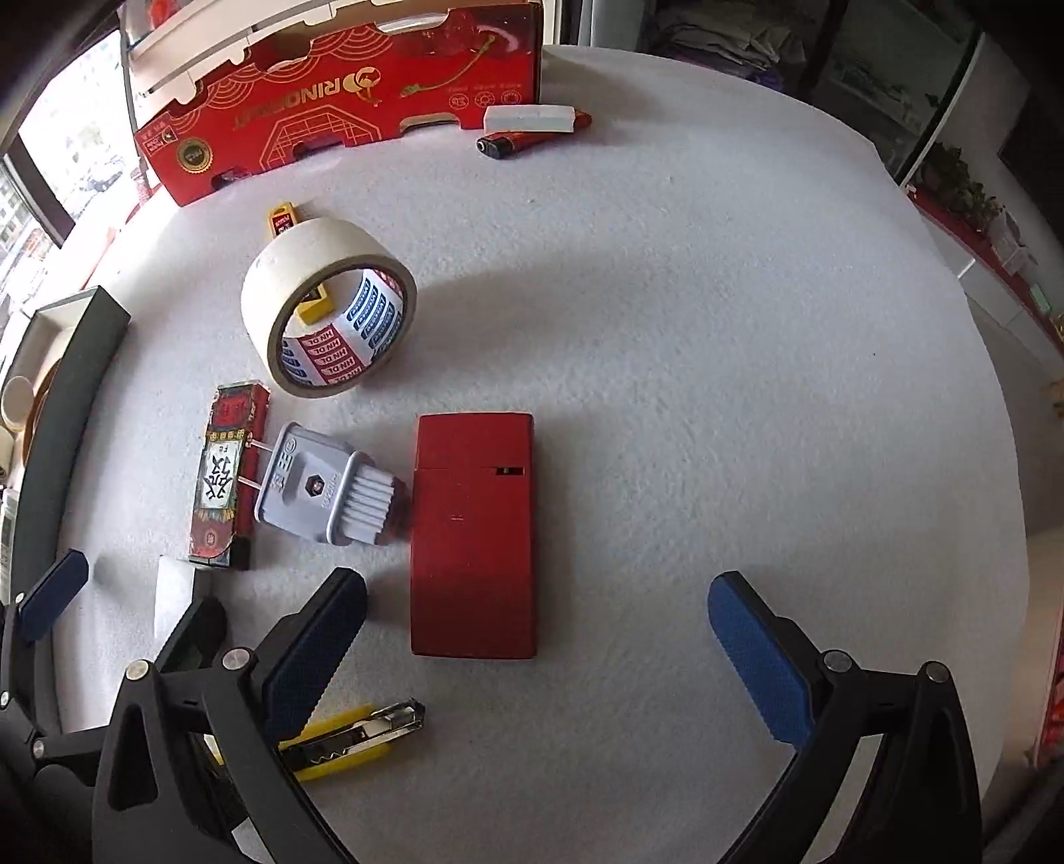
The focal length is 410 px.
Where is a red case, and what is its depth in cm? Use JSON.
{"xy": [471, 535], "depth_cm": 10.5}
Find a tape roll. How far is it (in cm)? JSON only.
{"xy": [326, 358], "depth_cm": 12.6}
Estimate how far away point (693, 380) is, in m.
0.134
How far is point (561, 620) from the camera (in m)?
0.109
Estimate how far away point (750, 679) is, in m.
0.077
